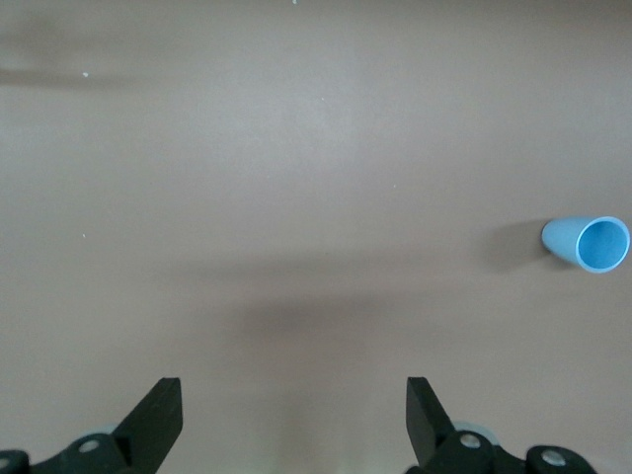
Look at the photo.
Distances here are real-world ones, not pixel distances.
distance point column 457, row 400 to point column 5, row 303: 79.6 cm
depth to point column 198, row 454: 69.9 cm
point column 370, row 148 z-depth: 59.7 cm
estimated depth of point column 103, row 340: 64.7 cm
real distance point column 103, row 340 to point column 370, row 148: 54.9 cm
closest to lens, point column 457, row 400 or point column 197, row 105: point column 197, row 105
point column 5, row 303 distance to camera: 62.8 cm
